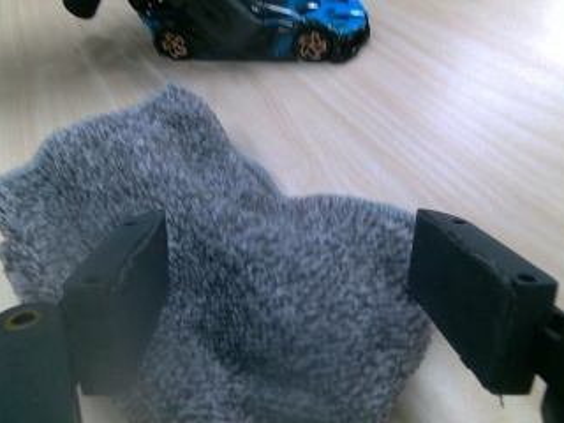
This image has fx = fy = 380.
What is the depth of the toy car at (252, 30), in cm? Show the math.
Physical size ≈ 13.8 cm
Opposite edges: (150, 30), (369, 30)
Size in the image = 369 − 150 = 219 px
Distance = focal length × physical size ÷ size in the image = 380 × 13.8 ÷ 219 = 23.9 cm
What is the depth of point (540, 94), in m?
0.195
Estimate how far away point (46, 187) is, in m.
0.126
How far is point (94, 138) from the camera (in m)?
0.131
